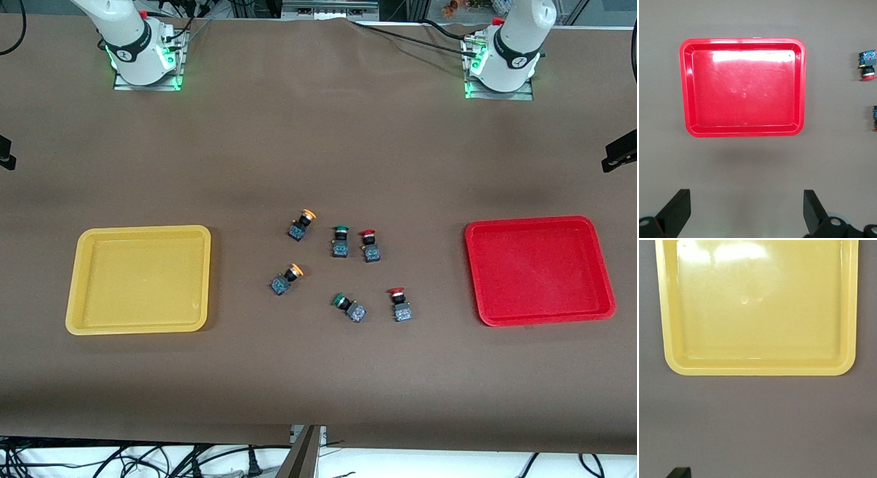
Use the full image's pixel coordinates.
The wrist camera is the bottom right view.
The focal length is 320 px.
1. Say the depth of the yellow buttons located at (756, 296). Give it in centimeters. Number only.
57.6
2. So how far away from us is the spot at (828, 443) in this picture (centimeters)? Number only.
60.4
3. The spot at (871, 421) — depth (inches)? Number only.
22.9
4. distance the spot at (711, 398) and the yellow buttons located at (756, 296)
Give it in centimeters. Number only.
20.9
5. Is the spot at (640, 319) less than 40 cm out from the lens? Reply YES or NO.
NO
